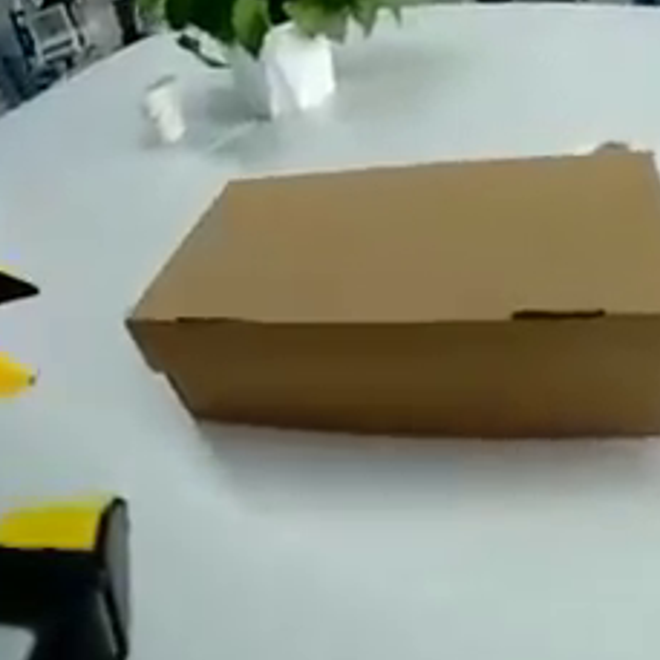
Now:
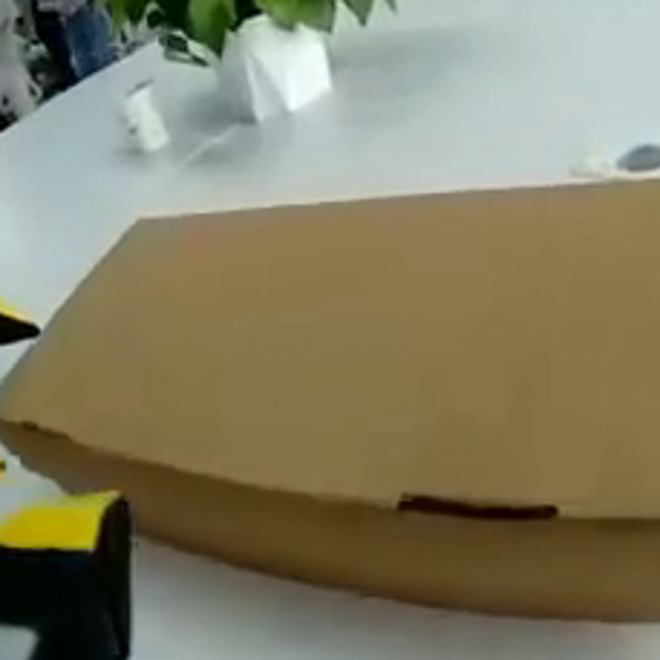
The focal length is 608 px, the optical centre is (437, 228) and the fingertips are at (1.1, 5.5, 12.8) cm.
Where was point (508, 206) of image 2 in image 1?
[519, 169]
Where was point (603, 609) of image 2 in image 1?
[603, 418]
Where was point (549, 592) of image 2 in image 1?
[556, 403]
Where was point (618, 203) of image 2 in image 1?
[602, 166]
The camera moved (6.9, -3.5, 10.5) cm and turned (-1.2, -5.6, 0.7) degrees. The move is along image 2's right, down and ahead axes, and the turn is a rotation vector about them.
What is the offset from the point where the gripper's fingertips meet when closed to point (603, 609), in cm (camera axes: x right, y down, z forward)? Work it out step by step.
Same point in image 1: (603, 418)
Lens distortion: too large to triangulate
Depth by eye: about 16.8 cm
Right of the camera: about 5.5 cm
Down from the camera: about 12.7 cm
Offset = (right, down, depth) - fingertips = (5.5, 12.7, 16.8) - (1.1, 5.5, 12.8) = (4.4, 7.2, 4.0) cm
Is that point where the fingertips would close? no
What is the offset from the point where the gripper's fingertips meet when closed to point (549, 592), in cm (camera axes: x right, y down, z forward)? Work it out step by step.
Same point in image 1: (556, 403)
Lens distortion: too large to triangulate
Depth by eye: about 16.5 cm
Right of the camera: about 3.5 cm
Down from the camera: about 11.5 cm
Offset = (right, down, depth) - fingertips = (3.5, 11.5, 16.5) - (1.1, 5.5, 12.8) = (2.4, 6.0, 3.7) cm
Is that point where the fingertips would close? no
